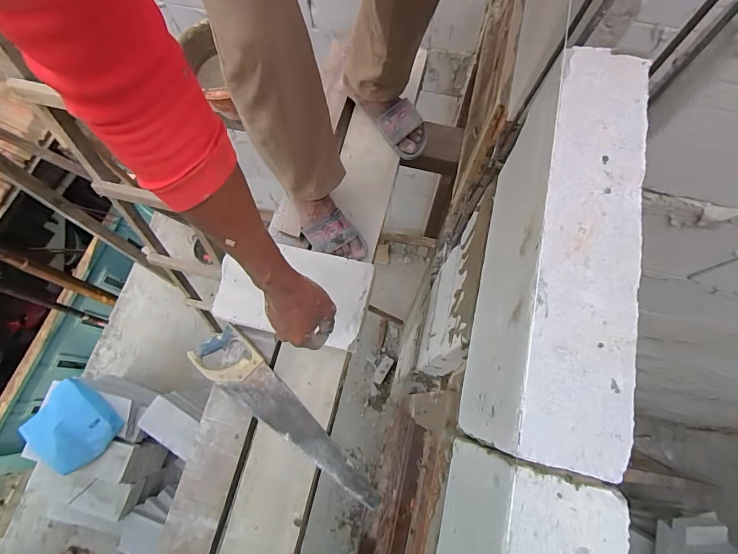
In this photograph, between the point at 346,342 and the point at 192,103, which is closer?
the point at 192,103

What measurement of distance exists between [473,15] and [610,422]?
4.504ft

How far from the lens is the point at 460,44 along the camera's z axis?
133.7 cm

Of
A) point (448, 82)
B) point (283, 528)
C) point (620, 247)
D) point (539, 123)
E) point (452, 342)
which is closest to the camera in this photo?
point (620, 247)

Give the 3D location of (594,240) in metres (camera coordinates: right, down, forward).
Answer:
(0.168, -0.027, 0.283)

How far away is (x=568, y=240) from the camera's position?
284 millimetres

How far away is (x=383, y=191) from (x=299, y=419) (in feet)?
1.95

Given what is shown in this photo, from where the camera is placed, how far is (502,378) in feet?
0.99

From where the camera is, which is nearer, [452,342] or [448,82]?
[452,342]

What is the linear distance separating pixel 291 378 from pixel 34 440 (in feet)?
6.62

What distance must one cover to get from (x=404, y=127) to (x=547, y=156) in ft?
2.38

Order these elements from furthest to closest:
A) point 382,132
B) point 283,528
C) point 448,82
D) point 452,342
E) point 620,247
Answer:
point 448,82
point 382,132
point 283,528
point 452,342
point 620,247

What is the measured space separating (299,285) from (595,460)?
0.35 metres

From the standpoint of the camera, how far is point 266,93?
1.683 feet

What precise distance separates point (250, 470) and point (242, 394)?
0.16 m

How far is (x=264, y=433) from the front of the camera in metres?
0.86

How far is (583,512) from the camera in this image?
9.22 inches

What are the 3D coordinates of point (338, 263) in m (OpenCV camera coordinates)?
(-0.071, -0.031, 0.866)

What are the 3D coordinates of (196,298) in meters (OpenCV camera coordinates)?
(-1.083, 0.132, 2.374)

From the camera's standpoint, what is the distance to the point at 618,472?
240 mm

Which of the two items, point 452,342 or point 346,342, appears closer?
point 452,342

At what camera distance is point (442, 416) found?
1.470 feet

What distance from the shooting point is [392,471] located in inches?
86.22
